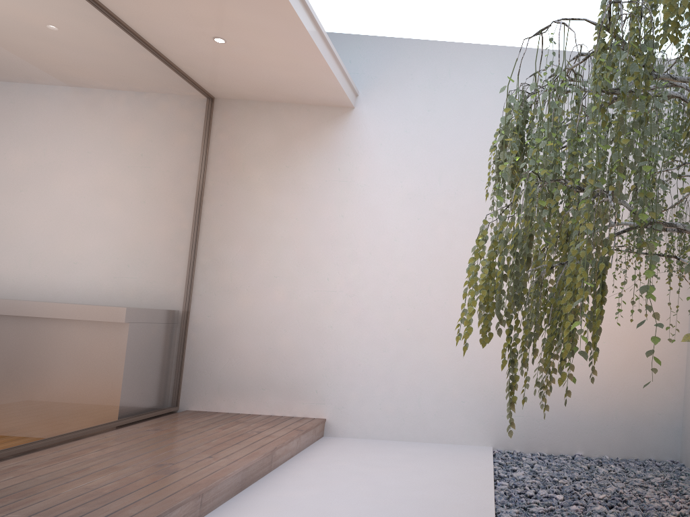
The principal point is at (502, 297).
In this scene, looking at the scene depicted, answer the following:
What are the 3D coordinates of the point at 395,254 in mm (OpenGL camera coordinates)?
(-864, 332, -4471)

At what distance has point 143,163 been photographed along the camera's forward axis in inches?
146

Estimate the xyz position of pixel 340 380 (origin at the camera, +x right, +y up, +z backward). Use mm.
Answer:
(-1263, -654, -4409)

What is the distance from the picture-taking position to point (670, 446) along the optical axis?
4.46 meters

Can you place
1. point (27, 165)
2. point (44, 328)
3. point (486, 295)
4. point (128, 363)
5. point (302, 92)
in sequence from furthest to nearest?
point (302, 92)
point (128, 363)
point (44, 328)
point (27, 165)
point (486, 295)

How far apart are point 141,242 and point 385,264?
1630 millimetres

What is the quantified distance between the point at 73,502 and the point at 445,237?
2865mm

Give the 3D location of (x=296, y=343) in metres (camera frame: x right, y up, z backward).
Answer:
(-1.62, -0.37, -4.41)

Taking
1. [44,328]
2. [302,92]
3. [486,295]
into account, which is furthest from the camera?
[302,92]

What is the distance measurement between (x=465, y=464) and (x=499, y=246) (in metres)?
2.51

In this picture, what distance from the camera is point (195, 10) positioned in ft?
10.5

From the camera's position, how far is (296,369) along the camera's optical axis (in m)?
4.41

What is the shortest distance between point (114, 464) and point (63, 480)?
31 centimetres

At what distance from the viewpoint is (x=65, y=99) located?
2.99 meters

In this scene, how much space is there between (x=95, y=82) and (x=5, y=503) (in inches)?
90.3

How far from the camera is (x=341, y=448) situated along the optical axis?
4026 mm

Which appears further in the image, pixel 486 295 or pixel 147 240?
pixel 147 240

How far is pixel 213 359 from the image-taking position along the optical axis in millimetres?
4393

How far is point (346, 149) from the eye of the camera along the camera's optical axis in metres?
4.51

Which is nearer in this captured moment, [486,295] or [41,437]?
[486,295]

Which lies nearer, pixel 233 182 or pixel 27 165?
pixel 27 165

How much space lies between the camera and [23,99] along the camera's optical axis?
2.73 meters

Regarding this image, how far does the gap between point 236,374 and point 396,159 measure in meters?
2.08
